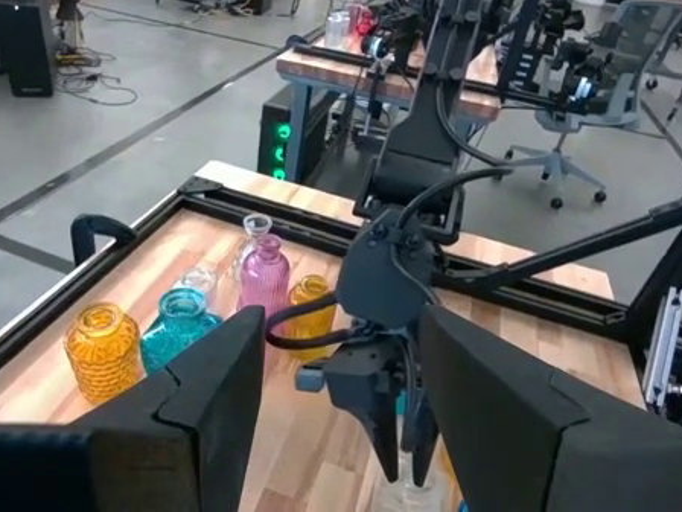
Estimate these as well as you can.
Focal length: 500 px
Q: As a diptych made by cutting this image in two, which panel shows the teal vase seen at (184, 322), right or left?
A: left
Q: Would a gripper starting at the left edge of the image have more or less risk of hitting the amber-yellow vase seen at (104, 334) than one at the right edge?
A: more
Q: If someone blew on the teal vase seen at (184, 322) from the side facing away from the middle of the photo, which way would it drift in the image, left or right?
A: right
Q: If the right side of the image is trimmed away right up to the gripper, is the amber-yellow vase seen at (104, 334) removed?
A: no
